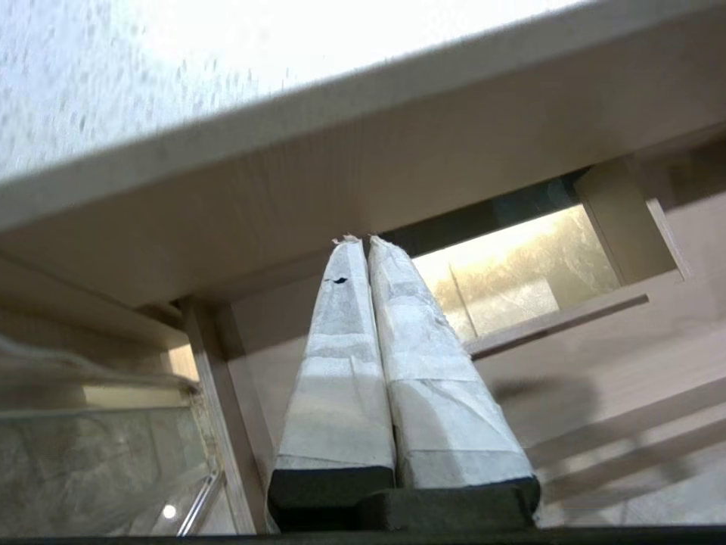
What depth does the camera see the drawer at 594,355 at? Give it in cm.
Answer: Approximately 79.4 centimetres.
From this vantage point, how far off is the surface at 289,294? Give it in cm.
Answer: Approximately 77.8 centimetres.
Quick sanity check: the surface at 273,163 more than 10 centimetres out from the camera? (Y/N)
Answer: Y.
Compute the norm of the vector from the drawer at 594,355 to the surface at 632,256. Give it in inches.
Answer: Approximately 6.4 inches.
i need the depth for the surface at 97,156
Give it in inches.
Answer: Approximately 8.8 inches.
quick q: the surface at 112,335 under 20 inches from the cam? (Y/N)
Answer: N.
